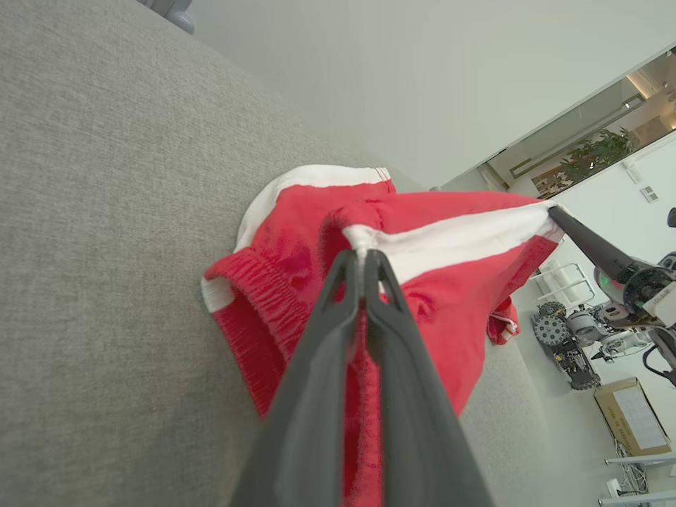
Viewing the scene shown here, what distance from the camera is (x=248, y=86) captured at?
29.8 cm

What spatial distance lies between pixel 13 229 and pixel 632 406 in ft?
13.245

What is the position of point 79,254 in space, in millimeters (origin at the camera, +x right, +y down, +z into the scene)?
(-97, 0, 130)

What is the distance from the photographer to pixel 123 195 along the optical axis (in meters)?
0.154

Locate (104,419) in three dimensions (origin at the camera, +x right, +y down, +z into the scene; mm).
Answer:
(-77, 55, 115)

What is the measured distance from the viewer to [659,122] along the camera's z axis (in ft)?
11.011

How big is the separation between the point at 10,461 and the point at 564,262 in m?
3.975

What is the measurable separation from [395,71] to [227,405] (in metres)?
0.736

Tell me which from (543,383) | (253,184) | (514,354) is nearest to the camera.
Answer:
(253,184)

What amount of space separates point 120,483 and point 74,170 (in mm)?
121

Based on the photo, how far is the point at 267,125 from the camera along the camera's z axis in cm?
27.9

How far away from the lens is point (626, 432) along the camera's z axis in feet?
9.157

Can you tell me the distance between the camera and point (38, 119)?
0.463 feet

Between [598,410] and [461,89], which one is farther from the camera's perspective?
[598,410]

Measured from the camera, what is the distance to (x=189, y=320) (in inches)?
5.95

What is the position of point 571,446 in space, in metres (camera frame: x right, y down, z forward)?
(1.366, 1.135, 1.942)

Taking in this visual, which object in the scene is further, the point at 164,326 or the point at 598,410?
the point at 598,410

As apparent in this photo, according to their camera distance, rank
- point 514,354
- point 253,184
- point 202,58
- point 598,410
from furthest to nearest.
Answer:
point 598,410, point 514,354, point 202,58, point 253,184

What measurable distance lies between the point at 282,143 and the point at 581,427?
117.99 inches

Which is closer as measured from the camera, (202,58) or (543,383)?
(202,58)

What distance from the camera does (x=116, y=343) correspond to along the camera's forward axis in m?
0.127

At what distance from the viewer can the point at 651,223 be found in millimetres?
3079

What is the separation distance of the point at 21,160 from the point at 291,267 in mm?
114
